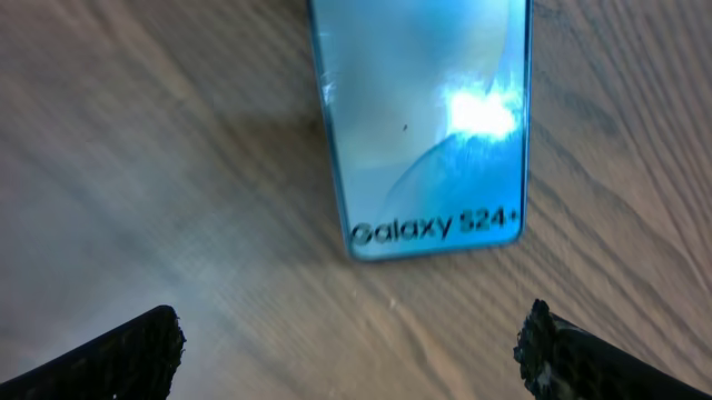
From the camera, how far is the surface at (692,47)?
5 inches
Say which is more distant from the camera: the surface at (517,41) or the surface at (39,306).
the surface at (39,306)
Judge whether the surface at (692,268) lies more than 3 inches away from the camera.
yes
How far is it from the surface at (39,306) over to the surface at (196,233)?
4 inches
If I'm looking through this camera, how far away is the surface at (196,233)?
6 inches
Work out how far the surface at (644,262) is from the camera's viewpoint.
7 inches
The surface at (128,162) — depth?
6 inches
